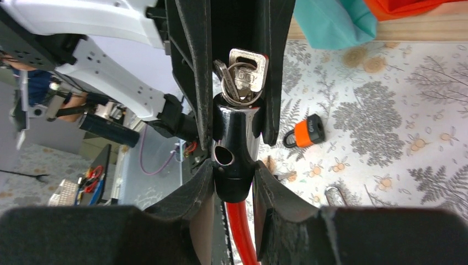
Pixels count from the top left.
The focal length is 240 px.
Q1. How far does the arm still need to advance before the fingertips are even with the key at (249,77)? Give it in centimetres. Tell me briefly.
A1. Roughly 0.5 cm.

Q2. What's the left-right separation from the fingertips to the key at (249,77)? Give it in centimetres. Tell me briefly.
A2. For the key at (249,77): 0.6 cm to the right.

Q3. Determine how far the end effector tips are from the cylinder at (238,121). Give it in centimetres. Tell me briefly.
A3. 5.1 cm away.

